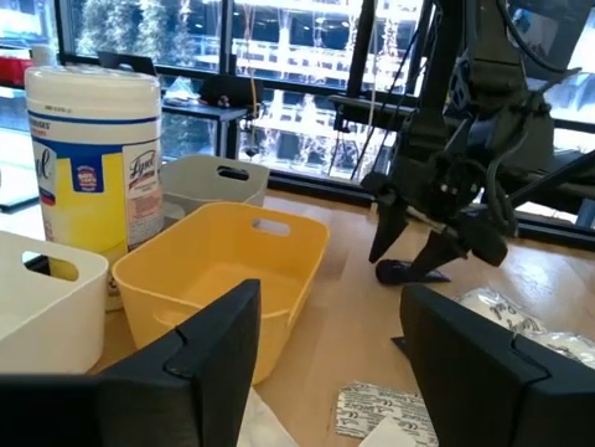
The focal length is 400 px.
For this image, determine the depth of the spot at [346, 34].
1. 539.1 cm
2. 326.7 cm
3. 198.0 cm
2
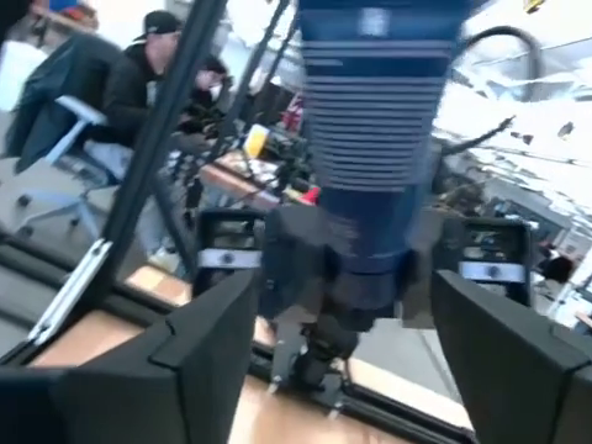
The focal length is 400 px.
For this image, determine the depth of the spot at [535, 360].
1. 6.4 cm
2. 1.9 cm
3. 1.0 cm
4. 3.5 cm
1
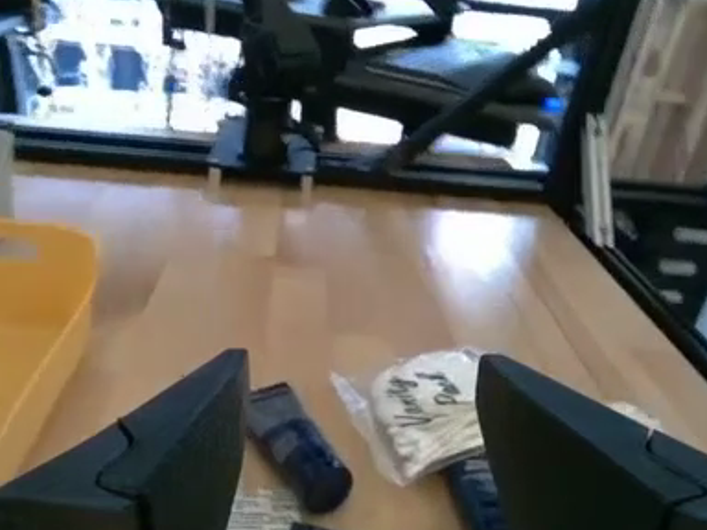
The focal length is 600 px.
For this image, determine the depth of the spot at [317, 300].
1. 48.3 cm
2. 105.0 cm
1
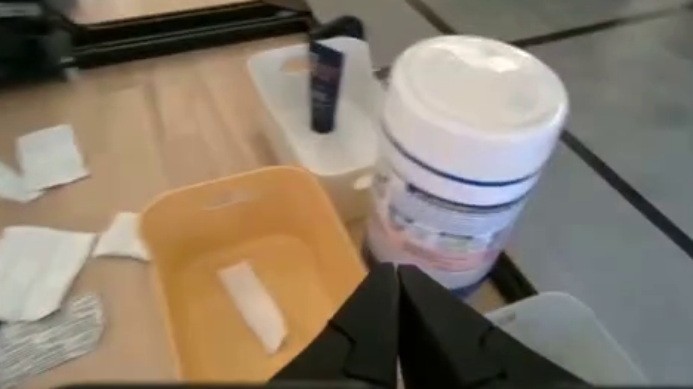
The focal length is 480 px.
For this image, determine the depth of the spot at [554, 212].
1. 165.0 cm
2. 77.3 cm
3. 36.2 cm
1
